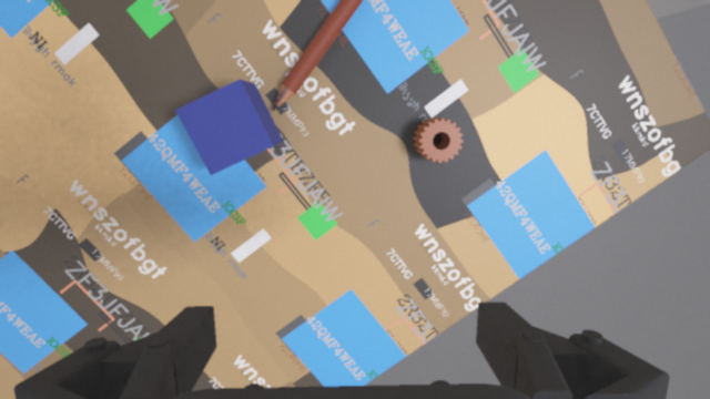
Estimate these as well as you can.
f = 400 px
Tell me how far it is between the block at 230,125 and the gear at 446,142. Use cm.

Somewhere around 14.8 centimeters.

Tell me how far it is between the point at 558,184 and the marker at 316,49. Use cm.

Somewhere around 20.9 centimeters.

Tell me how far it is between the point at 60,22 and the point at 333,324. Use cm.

Somewhere around 29.5 centimeters.

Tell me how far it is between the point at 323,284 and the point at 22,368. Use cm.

Somewhere around 25.7 centimeters.

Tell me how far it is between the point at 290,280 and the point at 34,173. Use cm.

Somewhere around 20.4 centimeters.

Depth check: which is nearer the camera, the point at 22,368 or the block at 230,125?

The nearer one is the block at 230,125.

